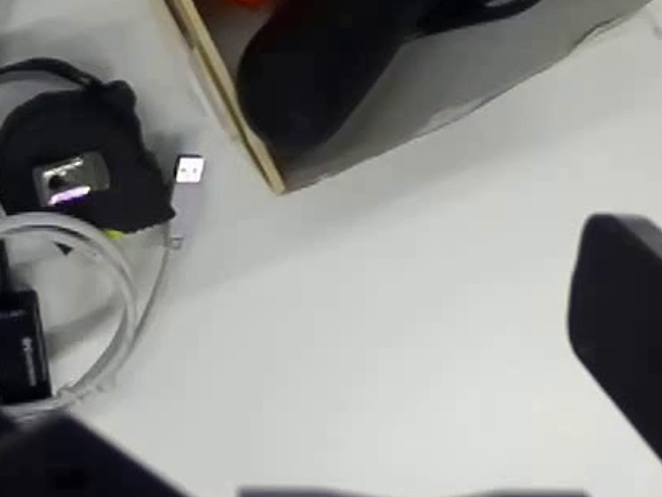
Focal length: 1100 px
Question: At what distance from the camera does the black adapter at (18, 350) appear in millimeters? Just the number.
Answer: 512

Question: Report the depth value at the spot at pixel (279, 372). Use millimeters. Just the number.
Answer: 586

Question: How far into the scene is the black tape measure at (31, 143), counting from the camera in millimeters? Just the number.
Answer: 460

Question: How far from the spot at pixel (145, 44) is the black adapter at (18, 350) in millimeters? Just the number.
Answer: 157

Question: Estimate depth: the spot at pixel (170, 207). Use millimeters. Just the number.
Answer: 496

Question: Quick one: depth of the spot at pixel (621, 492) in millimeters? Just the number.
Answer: 685

